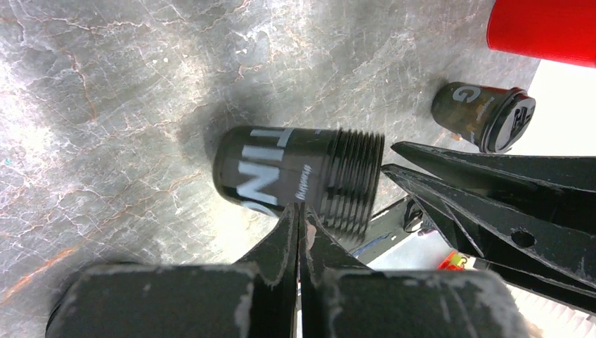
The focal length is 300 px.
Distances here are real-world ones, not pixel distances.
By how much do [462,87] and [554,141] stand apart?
1.428 feet

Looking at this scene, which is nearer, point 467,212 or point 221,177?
point 467,212

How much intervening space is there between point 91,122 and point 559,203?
0.929 ft

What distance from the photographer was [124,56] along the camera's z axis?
0.196 metres

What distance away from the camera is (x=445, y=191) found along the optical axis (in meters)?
0.166

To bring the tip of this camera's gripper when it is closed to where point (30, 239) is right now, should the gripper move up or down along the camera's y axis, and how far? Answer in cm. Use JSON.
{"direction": "down", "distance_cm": 3.1}

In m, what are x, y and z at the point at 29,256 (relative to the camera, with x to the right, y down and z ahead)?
(-0.199, 0.063, 0.219)

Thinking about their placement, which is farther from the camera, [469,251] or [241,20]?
[241,20]

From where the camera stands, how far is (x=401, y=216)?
0.553 metres

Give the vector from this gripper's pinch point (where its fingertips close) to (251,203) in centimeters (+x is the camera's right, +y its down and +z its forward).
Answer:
(-3.8, 0.7, 8.5)

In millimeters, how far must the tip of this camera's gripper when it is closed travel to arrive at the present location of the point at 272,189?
70

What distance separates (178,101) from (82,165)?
8.0 centimetres

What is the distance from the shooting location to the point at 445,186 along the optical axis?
0.167 metres

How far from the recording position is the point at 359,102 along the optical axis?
13.72 inches

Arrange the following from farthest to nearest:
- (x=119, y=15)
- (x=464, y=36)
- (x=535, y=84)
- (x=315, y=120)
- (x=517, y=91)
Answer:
(x=535, y=84) > (x=464, y=36) > (x=517, y=91) > (x=315, y=120) > (x=119, y=15)

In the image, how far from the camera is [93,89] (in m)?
0.195

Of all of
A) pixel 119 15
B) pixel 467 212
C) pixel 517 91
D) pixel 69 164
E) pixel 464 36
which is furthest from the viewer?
pixel 464 36

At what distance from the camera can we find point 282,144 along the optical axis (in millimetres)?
220

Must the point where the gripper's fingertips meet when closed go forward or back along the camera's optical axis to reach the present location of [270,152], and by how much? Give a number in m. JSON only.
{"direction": "forward", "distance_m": 0.070}

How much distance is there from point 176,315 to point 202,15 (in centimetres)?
22.6

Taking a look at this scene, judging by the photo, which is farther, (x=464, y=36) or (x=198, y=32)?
(x=464, y=36)

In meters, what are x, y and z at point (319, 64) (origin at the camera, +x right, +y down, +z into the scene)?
(0.016, -0.101, 0.290)

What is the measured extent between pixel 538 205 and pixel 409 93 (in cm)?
26.1

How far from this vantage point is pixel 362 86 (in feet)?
1.109

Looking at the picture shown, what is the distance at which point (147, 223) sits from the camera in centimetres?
26.2

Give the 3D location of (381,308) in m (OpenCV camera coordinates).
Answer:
(0.008, 0.014, 0.031)

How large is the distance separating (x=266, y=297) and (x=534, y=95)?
82.5 centimetres
